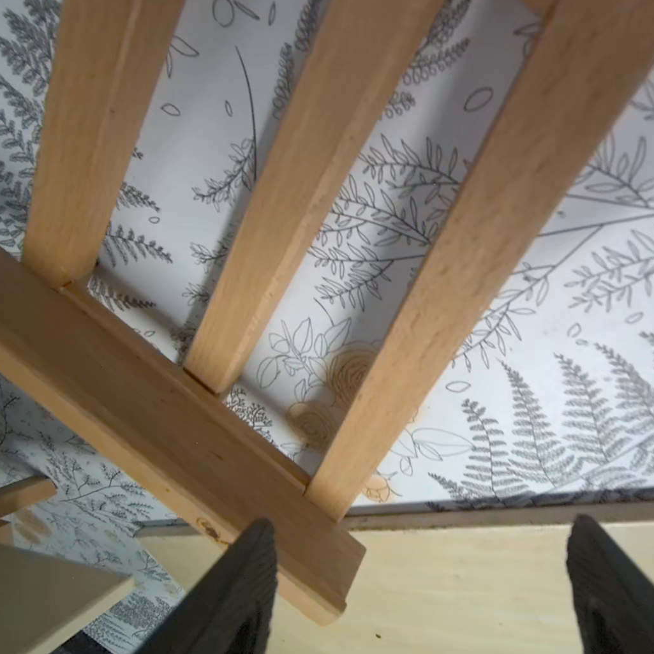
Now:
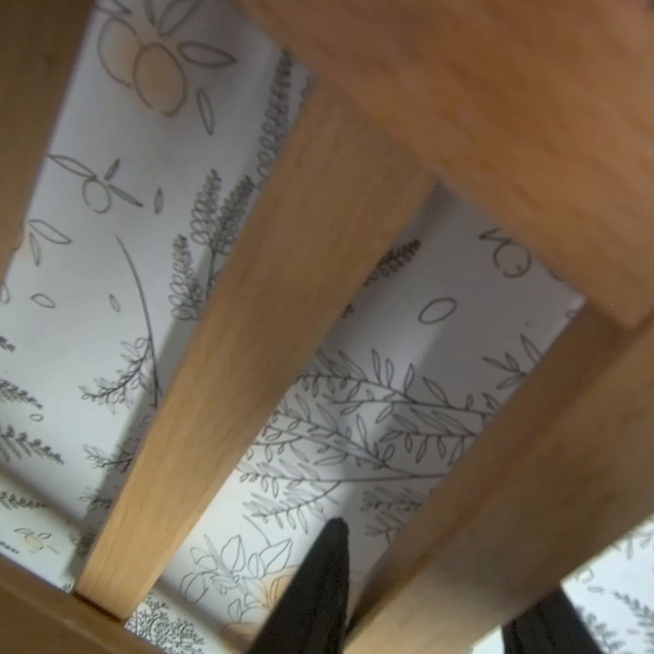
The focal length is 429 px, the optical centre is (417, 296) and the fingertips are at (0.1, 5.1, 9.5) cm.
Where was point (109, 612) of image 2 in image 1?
[206, 385]
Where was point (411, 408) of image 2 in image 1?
[453, 188]
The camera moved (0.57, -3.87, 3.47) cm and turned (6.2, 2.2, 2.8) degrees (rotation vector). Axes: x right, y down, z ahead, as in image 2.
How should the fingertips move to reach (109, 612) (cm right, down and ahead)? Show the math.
Match in image 1: (206, 385)
Lens distortion: small, but non-square pixels can throw off triangulation
Depth ≈ 13.7 cm
Right of the camera ≈ -9.9 cm
Down from the camera ≈ 9.4 cm
Offset = (right, down, depth) - fingertips = (-9.9, 9.4, 13.7) - (0.1, 5.1, 9.5) = (-10.0, 4.3, 4.2) cm
Between the fingers? no
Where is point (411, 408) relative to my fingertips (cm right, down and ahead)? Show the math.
Match in image 1: (453, 188)
Lens distortion: small, but non-square pixels can throw off triangulation
Depth ≈ 9.2 cm
Right of the camera ≈ -0.1 cm
Down from the camera ≈ 2.2 cm
Offset = (right, down, depth) - fingertips = (-0.1, 2.2, 9.2) - (0.1, 5.1, 9.5) = (-0.2, -2.9, -0.3) cm
Between the fingers? no
